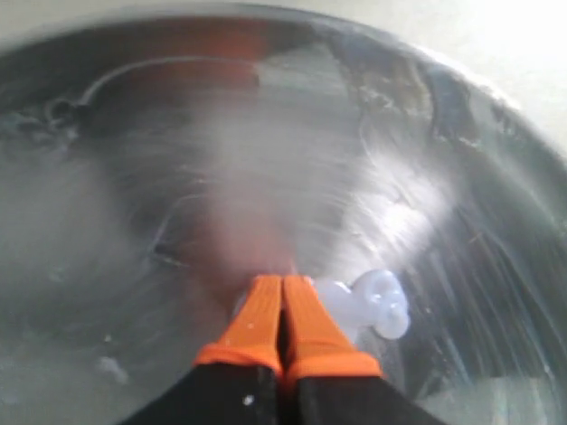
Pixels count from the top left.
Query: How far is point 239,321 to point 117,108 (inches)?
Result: Roughly 2.2 in.
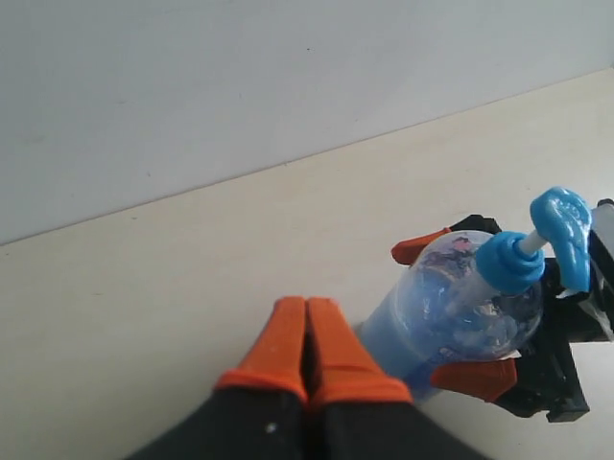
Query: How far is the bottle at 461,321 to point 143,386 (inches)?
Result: Roughly 10.4 in.
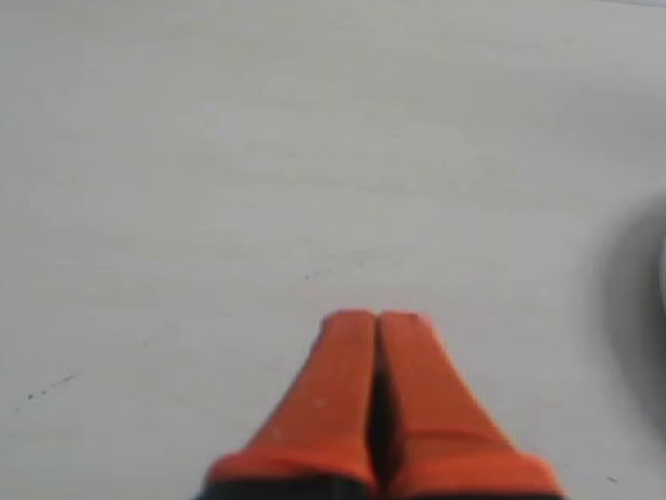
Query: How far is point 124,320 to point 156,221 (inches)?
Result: Roughly 2.5 in.
